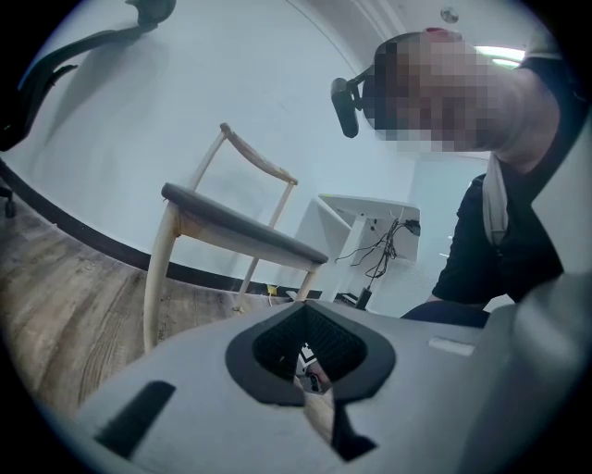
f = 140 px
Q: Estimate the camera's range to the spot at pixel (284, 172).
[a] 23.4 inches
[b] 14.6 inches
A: a
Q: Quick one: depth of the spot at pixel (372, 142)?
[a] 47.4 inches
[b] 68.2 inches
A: a
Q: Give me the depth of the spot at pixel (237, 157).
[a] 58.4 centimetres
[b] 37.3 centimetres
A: a
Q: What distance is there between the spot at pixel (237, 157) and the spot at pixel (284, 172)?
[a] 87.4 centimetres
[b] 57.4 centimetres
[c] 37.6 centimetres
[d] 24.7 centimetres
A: d
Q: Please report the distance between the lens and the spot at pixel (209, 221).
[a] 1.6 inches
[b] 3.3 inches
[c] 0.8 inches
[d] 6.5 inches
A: d
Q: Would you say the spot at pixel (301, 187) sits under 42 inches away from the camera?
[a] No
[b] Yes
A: b
